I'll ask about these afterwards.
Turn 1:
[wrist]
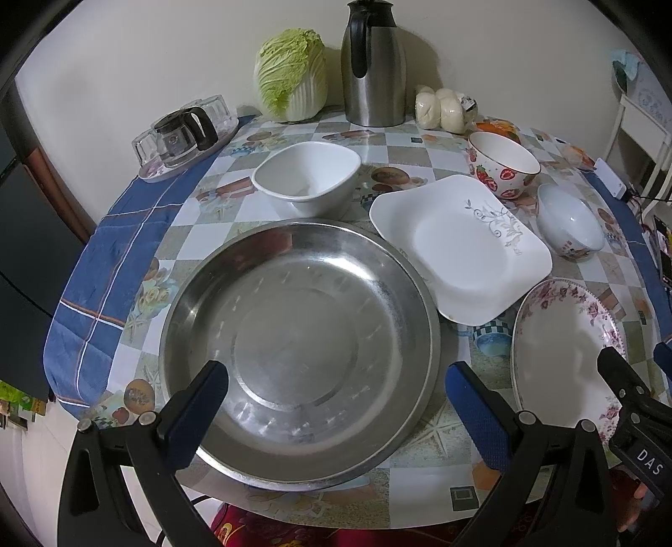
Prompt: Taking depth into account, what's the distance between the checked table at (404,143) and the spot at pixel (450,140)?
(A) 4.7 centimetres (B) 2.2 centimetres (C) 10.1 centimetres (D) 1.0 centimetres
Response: C

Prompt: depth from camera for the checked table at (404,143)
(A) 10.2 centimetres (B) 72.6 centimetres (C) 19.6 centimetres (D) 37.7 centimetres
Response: D

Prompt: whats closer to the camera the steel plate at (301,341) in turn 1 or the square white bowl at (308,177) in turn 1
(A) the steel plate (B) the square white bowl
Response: A

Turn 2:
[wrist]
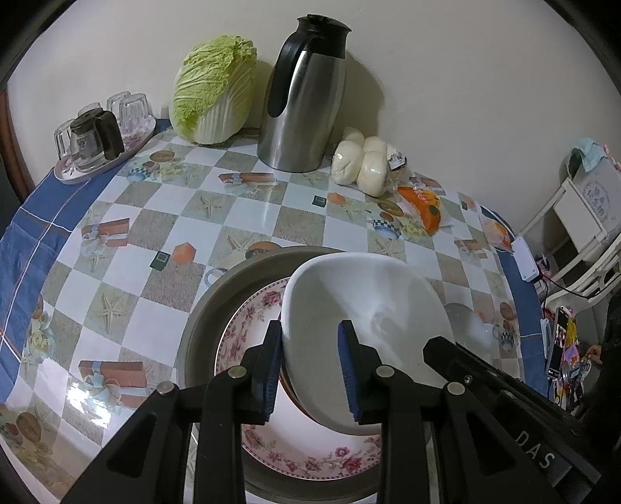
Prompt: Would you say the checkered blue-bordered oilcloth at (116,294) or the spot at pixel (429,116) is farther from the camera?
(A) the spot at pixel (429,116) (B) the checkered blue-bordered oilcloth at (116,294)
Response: A

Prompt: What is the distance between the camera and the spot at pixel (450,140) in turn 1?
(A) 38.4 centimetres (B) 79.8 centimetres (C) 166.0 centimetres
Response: A

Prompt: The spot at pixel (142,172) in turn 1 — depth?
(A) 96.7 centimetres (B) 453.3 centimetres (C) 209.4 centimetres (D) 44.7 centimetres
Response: D

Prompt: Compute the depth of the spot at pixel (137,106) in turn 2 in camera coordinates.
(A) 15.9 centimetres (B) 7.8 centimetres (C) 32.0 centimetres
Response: C

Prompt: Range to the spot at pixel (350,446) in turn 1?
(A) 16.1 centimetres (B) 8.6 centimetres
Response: A

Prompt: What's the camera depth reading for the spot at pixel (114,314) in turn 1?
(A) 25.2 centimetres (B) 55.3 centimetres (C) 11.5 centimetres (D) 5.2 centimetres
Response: A

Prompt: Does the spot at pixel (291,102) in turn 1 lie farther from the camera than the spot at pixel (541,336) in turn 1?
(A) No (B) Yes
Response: B

